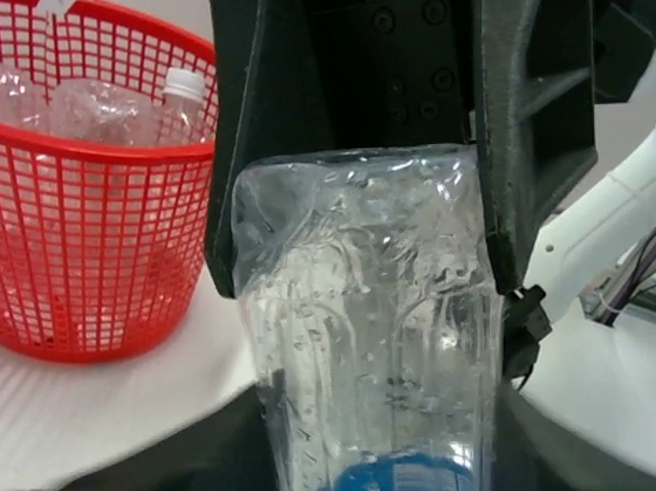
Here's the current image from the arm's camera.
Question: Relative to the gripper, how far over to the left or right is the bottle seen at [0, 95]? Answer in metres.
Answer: left by 0.257 m

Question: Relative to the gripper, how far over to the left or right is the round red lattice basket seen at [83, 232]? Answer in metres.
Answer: left by 0.195 m

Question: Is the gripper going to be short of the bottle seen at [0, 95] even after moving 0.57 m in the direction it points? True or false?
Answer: false

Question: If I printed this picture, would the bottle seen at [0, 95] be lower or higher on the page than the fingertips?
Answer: higher

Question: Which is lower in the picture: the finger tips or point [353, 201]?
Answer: the finger tips

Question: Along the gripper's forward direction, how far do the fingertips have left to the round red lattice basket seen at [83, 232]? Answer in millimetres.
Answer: approx. 172 mm

